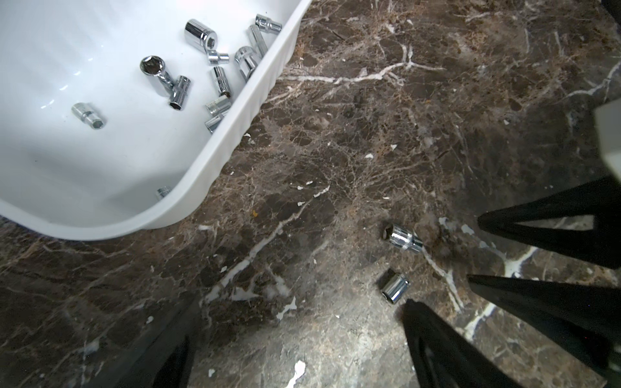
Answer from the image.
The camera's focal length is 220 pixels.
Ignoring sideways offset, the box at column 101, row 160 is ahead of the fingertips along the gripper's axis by 9.5 cm.
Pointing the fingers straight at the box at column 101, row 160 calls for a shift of 15.5 cm to the left and 3.0 cm up.
